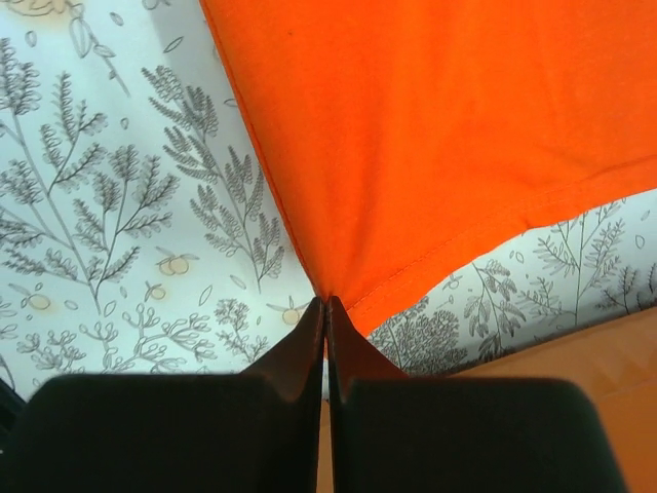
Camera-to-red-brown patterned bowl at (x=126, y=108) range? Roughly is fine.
can't see any red-brown patterned bowl

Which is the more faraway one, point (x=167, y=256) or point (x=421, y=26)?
point (x=167, y=256)

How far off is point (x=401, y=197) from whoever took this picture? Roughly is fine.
about 19 cm

